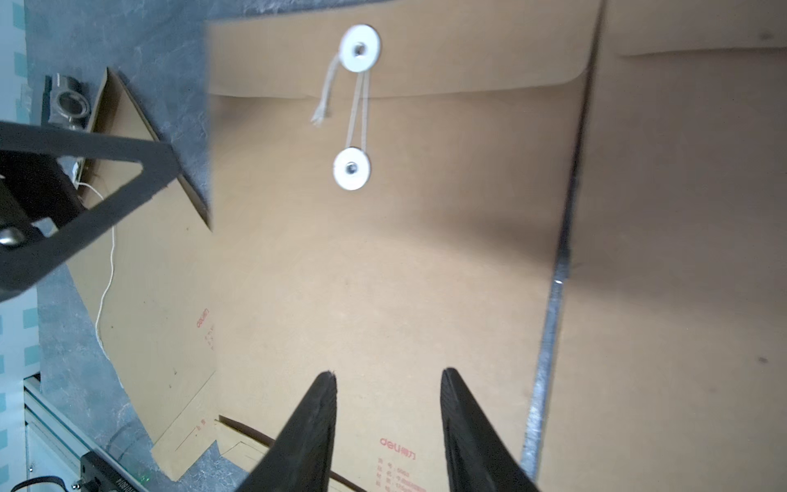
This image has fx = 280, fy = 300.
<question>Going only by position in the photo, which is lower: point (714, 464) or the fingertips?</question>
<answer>Point (714, 464).</answer>
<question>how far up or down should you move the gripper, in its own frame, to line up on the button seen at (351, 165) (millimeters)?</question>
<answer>Up 46 mm.</answer>
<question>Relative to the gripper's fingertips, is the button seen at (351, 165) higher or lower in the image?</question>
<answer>Higher.</answer>
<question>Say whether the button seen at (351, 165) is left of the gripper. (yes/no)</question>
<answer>Yes.</answer>
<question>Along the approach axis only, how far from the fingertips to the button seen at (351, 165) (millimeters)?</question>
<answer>Roughly 124 mm.</answer>
